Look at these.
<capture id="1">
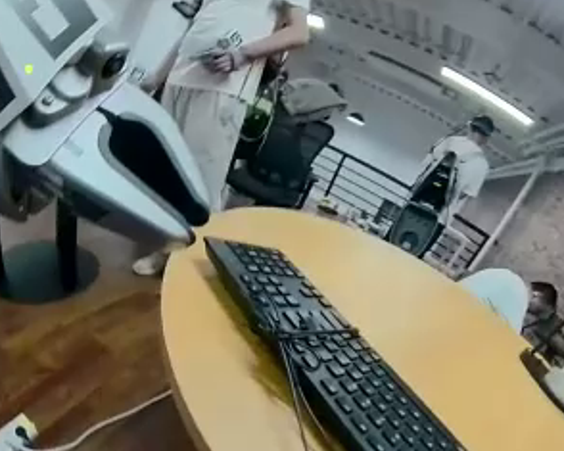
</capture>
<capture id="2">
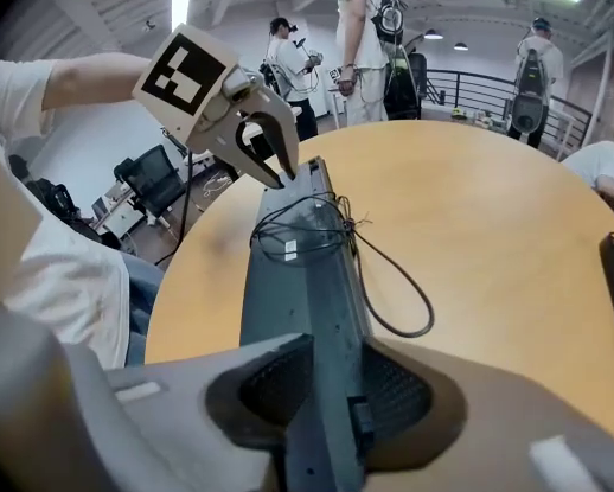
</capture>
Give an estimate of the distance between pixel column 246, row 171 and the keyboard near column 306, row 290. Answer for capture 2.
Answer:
I get 15.2 cm.
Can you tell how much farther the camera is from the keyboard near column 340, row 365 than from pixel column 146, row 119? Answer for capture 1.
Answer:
About 4.5 cm further away.
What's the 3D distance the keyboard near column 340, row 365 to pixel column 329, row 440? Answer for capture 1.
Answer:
They're about 7.9 cm apart.
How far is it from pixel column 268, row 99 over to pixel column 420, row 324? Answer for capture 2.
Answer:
Approximately 27.8 cm.
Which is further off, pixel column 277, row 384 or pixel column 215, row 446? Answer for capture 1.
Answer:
Pixel column 277, row 384, I'd say.
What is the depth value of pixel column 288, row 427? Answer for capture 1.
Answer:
The depth is 18.9 cm.
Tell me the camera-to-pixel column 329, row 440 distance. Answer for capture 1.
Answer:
It's 18.4 cm away.
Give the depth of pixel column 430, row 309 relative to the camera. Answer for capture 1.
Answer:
Roughly 54.4 cm.
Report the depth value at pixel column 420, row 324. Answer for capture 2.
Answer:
Approximately 13.4 cm.
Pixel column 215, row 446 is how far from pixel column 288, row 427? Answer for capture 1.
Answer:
It comes to 6.1 cm.
